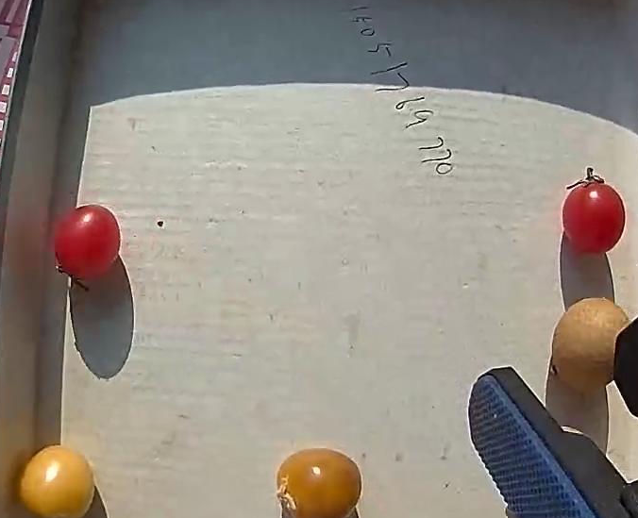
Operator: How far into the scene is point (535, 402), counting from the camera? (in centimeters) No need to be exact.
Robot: about 10 cm
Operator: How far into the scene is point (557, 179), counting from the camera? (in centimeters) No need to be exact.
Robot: about 18 cm
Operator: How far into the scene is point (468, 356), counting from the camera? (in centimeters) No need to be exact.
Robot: about 17 cm
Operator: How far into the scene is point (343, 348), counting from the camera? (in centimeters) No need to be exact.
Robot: about 17 cm
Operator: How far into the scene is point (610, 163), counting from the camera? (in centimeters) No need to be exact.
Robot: about 18 cm
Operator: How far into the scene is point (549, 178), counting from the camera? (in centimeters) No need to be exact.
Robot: about 18 cm
